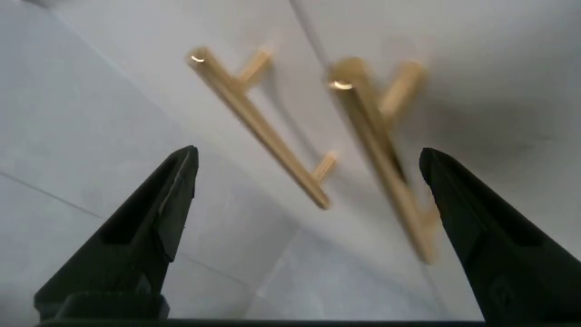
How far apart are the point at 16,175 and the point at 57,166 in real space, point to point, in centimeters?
about 4.5 cm
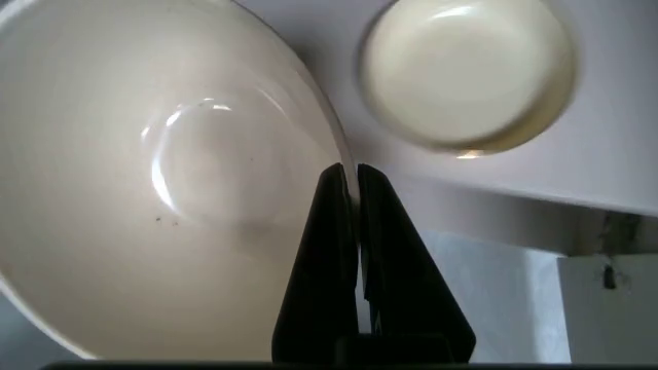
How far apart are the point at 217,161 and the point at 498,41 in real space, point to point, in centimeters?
about 25.7 cm
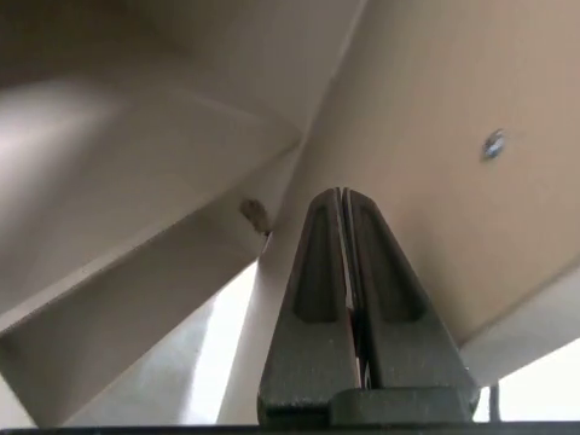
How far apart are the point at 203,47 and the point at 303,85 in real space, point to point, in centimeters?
about 15.1 cm
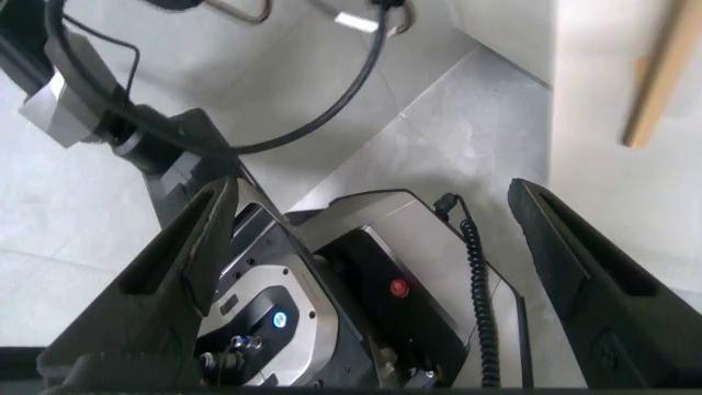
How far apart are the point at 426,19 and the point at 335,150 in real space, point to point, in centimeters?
about 38.8 cm
